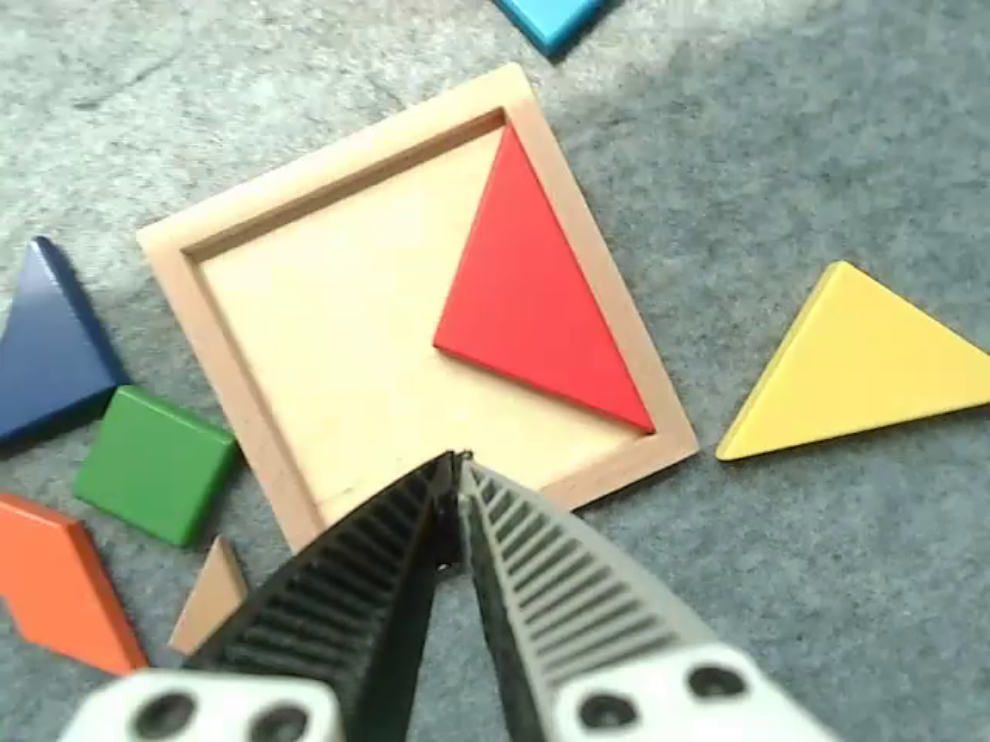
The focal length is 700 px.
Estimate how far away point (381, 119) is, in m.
0.209
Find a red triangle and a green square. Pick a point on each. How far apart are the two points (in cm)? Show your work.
Red triangle: at (534, 296), depth ≈ 20.3 cm
Green square: at (155, 464), depth ≈ 19.8 cm
Offset across the image ≈ 11.8 cm
Depth offset = 20.3 − 19.8 = 0.5 cm
Total distance = √(offset across the image² + depth offset²) = √(11.8² + 0.5²) = 11.8 cm
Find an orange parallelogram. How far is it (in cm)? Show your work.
Location: (54, 580)
Opposite edges: (13, 494), (90, 665)
Apparent size = √((90 − 13)² + (665 − 494)²) = 188 px
Real size ≈ 5.3 cm
Depth = focal length × real size ÷ apparent size = 700 × 5.3 ÷ 188 = 19.7 cm
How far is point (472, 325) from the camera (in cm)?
20.2
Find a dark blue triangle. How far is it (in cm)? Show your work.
Location: (54, 339)
Opposite edges: (20, 274), (67, 418)
Apparent size = √((67 − 20)² + (418 − 274)²) = 151 px
Real size ≈ 4.2 cm
Depth = focal length × real size ÷ apparent size = 700 × 4.2 ÷ 151 = 19.5 cm
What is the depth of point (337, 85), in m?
0.208
